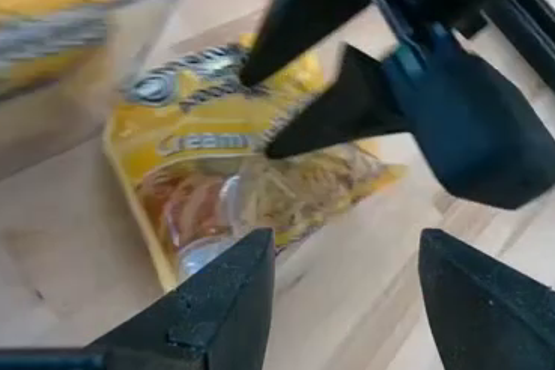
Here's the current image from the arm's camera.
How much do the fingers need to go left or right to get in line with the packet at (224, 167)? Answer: 0.044 m left
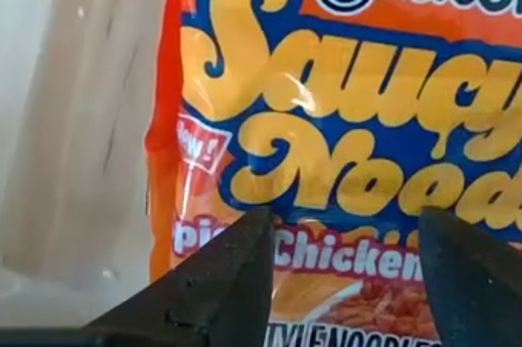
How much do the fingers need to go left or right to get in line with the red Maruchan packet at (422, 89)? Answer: 0.013 m right
